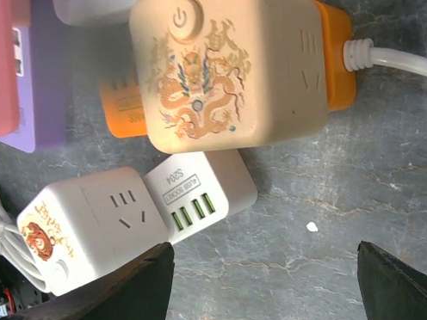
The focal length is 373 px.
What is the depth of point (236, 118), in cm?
12.2
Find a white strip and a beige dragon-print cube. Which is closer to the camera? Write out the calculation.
White strip: pixel (90, 224), depth ≈ 19.7 cm
Beige dragon-print cube: pixel (229, 74), depth ≈ 12.0 cm
Compare the depths: 12.0 < 19.7
Closer: beige dragon-print cube
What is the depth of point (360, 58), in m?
0.170
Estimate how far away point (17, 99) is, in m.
0.190
